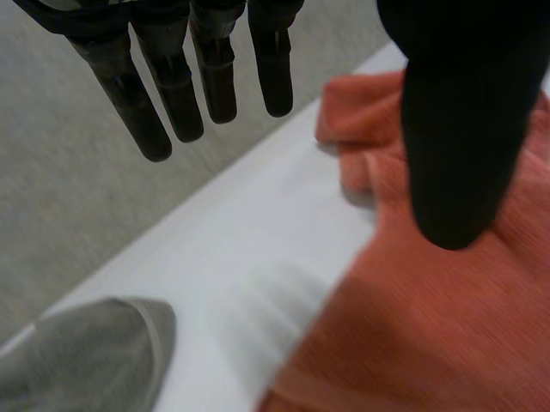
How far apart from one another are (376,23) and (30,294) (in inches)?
40.83

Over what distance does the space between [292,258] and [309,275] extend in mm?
36

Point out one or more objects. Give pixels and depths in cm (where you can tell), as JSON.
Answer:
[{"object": "orange towel", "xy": [447, 309]}, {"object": "grey cloth", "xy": [85, 356], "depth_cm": 36.0}]

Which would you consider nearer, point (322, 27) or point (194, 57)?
point (194, 57)

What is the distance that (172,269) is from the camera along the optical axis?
481mm

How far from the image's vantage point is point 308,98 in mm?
849

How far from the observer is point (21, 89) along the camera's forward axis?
583mm

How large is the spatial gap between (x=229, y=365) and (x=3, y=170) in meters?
0.579

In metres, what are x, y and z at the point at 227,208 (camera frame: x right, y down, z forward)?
(-0.080, -0.001, 0.556)

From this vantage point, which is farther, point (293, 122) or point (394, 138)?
point (293, 122)

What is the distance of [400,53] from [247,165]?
437mm

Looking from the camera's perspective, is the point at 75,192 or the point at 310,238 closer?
the point at 310,238

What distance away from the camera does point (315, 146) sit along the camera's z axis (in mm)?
566

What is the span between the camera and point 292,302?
0.300 m

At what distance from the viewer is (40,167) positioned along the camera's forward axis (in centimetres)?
61.6

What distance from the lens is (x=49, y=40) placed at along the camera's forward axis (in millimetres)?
589

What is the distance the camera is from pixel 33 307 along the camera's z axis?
64.9 cm

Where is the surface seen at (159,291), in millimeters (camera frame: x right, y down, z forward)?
(-154, 109, 444)
